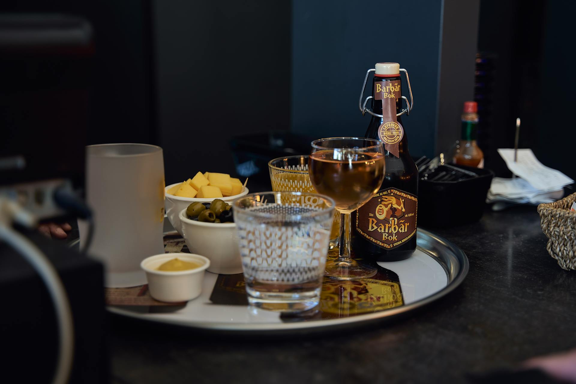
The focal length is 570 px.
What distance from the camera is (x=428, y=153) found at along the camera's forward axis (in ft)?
5.20

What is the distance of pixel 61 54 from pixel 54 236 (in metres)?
0.61

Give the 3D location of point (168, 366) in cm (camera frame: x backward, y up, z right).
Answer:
(-60, -18, -13)

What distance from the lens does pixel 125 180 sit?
771 millimetres

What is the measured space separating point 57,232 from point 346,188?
575 millimetres

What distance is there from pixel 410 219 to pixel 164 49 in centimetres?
233

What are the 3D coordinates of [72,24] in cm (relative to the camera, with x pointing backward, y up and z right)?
(-53, 16, -20)

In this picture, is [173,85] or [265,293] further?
[173,85]

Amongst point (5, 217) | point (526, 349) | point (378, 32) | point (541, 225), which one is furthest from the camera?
point (378, 32)

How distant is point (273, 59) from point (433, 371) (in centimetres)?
302

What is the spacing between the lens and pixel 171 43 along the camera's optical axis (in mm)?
2961

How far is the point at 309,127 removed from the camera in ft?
6.75

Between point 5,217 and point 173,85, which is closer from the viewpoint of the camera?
point 5,217

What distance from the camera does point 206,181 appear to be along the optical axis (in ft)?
3.20

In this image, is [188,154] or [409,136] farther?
[188,154]

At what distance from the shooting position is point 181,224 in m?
0.91

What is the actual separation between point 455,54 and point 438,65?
0.08 metres

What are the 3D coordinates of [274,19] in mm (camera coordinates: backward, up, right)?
(-3357, 1019, -81)

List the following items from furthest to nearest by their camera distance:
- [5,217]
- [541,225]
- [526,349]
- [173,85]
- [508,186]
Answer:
[173,85] > [508,186] > [541,225] > [526,349] > [5,217]

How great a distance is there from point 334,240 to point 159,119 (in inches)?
86.4

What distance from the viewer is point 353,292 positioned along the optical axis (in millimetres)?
797

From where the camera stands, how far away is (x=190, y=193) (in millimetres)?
951

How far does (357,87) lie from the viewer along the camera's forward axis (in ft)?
5.86
